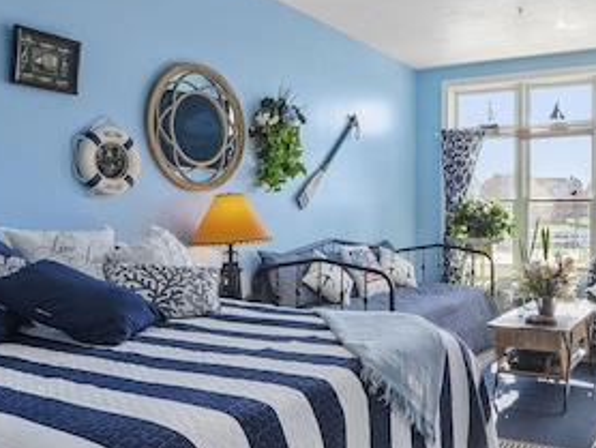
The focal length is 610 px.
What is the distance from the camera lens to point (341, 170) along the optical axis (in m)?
5.01

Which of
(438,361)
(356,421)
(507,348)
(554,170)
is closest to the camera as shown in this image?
(356,421)

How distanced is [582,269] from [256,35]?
349cm

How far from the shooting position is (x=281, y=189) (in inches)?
174

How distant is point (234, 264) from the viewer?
369 cm

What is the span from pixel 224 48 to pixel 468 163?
2802 mm

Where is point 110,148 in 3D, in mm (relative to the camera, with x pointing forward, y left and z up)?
(3270, 899, 391)

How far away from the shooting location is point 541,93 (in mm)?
5509

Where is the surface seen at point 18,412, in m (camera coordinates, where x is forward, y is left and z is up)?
(1.48, 0.57, -0.39)

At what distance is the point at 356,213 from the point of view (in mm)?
5204

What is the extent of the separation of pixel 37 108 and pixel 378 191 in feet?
10.2

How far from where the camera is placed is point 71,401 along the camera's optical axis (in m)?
1.52

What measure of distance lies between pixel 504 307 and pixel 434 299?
5.57ft

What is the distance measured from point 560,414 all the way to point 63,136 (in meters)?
3.02

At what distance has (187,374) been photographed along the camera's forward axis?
1.71 meters

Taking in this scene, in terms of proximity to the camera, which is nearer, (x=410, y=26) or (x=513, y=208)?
(x=410, y=26)

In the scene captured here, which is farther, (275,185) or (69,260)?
(275,185)

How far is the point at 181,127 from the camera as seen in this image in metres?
3.67

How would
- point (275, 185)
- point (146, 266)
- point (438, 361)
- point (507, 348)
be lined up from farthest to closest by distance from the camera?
point (275, 185) > point (507, 348) > point (146, 266) > point (438, 361)

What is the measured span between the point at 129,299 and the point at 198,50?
1.99 m

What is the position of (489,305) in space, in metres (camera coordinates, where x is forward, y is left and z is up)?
(5.02, -1.65, -0.69)

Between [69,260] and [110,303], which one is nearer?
[110,303]

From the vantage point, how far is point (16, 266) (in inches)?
94.0
